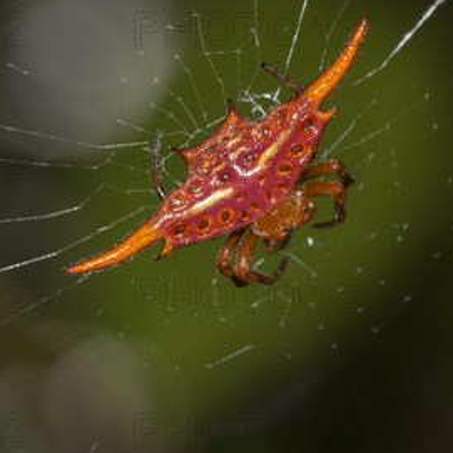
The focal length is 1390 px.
From where the picture was taken, the spider at (249, 181) is about 5.4cm away.
Between the spider at (249, 181) and the spot at pixel (340, 301), the distance is 0.8cm.
Along the camera's viewing axis, the spot at pixel (66, 356) is 5.9cm out.
The spot at pixel (94, 111) is at a depth of 5.8cm.
The depth at the spot at pixel (340, 301) is 5.9cm.
The z-distance from the camera to the spot at pixel (348, 276) is 5.9cm.
